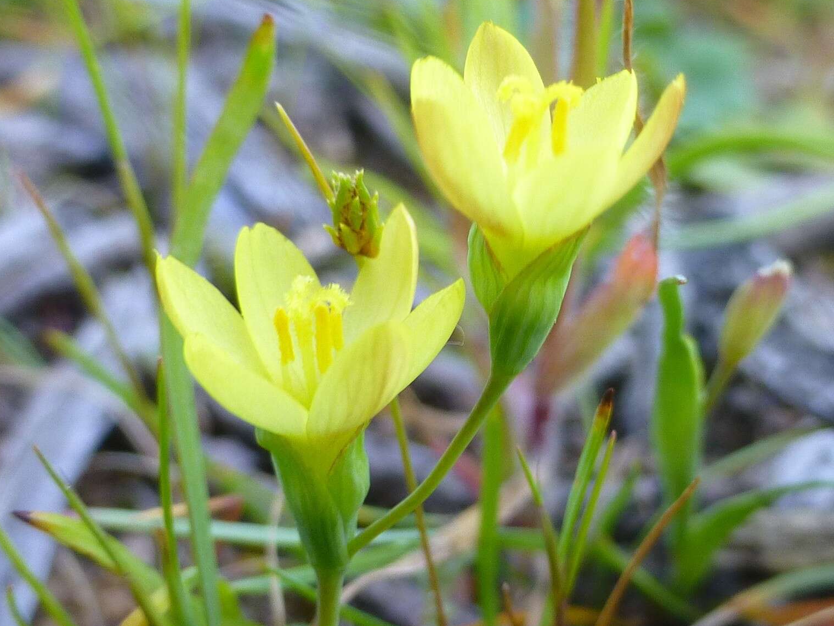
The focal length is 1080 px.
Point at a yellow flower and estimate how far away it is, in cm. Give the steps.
Position in the image: (310, 336)
Opposite edges: (184, 338), (453, 327)
Apparent span = sqrt((453 - 184)**2 + (338 - 327)**2) = 269 px
True span ~ 2.1 cm
Distance = focal length * true span / apparent span = 1080 * 2.1 / 269 = 8.4 cm
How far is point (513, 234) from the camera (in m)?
0.081
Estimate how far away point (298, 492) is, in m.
0.084
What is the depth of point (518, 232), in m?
0.081
